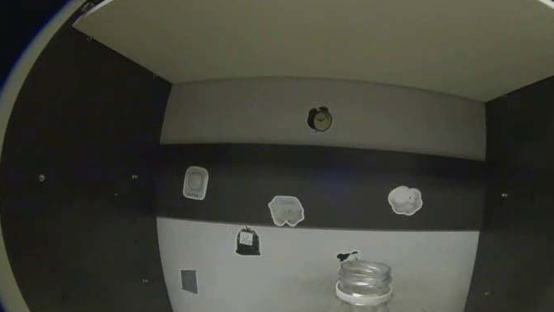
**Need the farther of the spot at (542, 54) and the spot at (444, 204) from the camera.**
The spot at (444, 204).

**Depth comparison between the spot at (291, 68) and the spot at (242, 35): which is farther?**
The spot at (291, 68).

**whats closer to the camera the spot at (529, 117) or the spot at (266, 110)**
The spot at (529, 117).

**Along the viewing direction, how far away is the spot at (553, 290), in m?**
0.11m.

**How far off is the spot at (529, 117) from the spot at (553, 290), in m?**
0.23m.

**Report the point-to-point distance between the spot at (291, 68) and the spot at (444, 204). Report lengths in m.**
0.30m.

